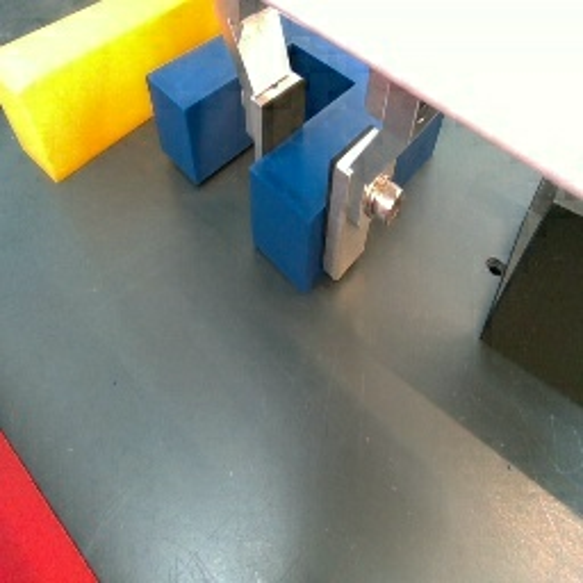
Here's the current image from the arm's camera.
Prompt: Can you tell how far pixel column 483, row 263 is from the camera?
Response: It's 149 millimeters away.

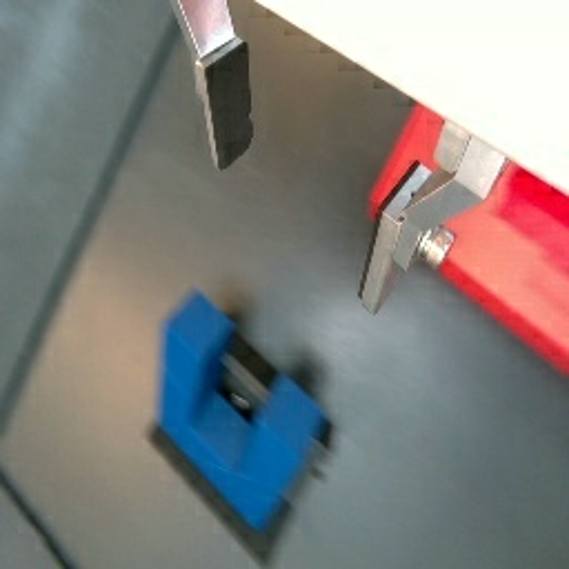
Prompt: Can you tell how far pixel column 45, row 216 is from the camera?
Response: It's 309 millimeters away.

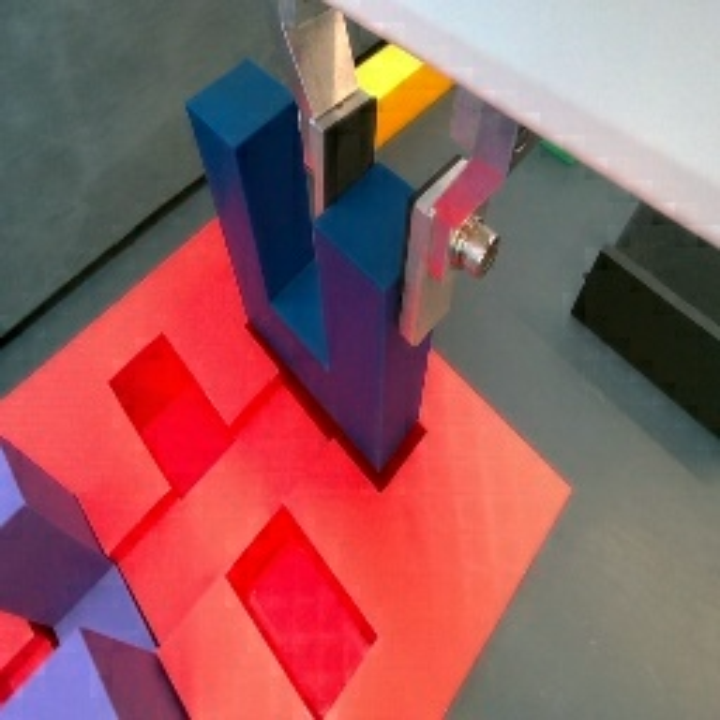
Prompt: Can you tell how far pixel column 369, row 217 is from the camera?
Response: It's 138 millimeters away.

